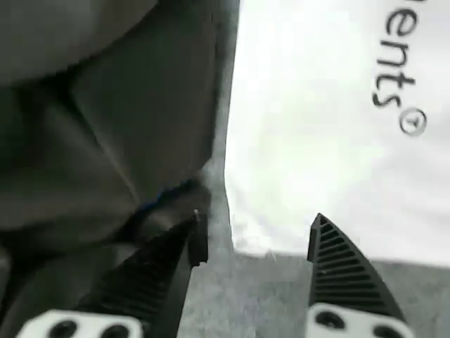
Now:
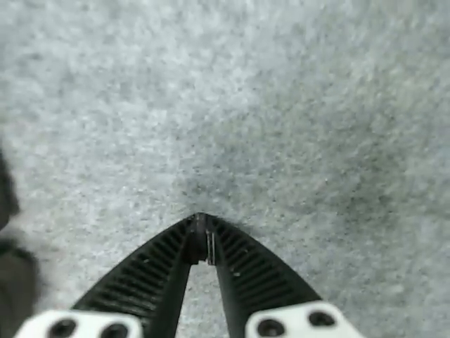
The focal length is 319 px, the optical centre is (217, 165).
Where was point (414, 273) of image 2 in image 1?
out of view
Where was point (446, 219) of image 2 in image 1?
out of view
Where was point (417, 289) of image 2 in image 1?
out of view
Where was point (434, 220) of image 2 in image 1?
out of view
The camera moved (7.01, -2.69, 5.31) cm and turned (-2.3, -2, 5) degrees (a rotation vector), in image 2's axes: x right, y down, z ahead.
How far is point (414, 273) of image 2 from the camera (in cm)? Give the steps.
In image 1: out of view, so can't triangulate
Depth by eye: about 12.5 cm
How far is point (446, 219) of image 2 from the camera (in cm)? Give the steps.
In image 1: out of view, so can't triangulate
Depth by eye: about 11.6 cm
